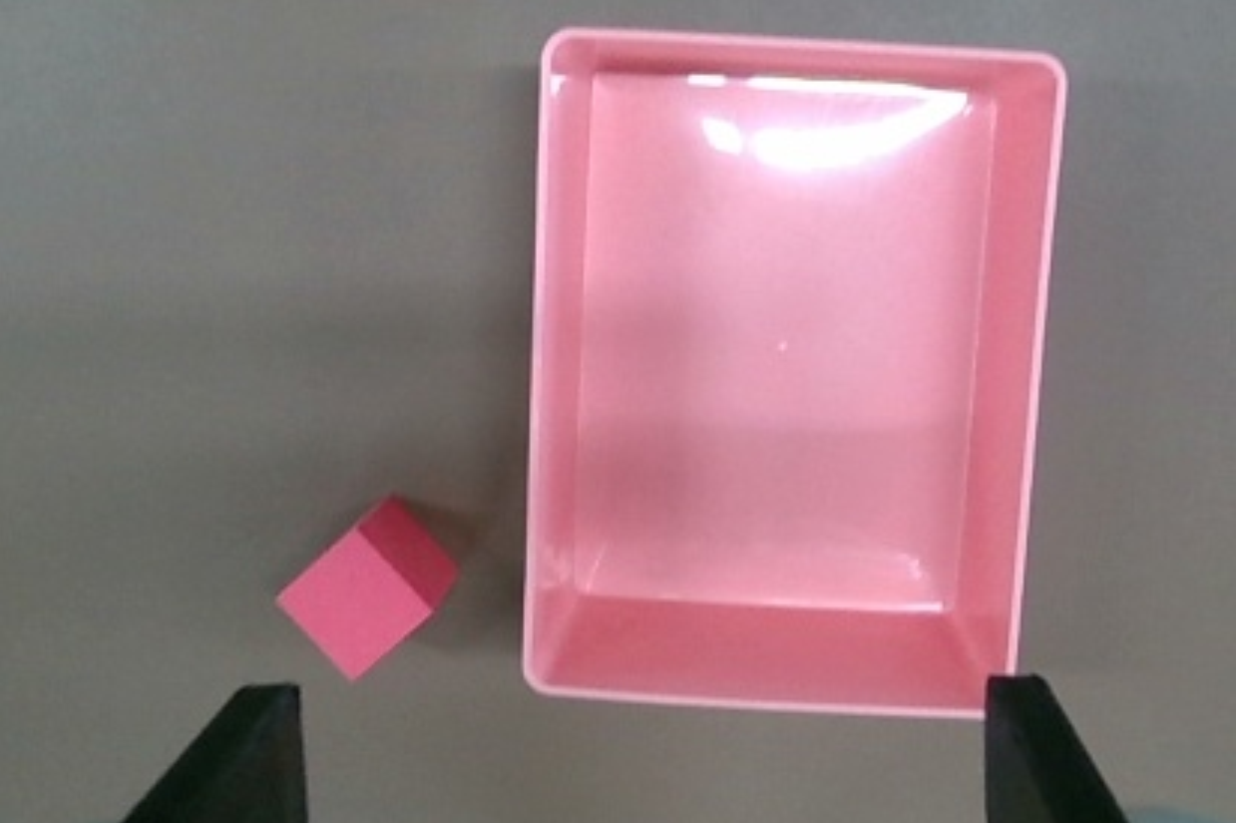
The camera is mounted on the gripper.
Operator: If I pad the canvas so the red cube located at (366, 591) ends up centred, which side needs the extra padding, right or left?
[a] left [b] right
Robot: a
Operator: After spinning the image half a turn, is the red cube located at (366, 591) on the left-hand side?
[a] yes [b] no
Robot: b
